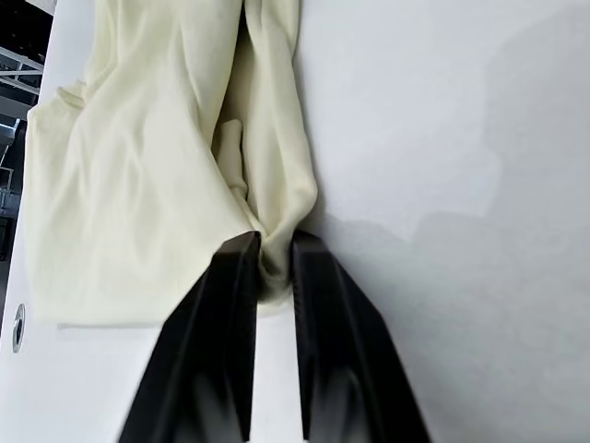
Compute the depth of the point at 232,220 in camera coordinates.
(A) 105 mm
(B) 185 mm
A
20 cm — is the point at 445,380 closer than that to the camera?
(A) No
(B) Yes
B
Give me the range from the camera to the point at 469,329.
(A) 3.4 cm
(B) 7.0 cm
B
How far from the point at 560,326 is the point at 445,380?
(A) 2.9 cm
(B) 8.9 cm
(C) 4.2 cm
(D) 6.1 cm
A
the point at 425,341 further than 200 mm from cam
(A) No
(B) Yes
A
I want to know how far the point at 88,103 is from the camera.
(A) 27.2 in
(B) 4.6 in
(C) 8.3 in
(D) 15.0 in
C
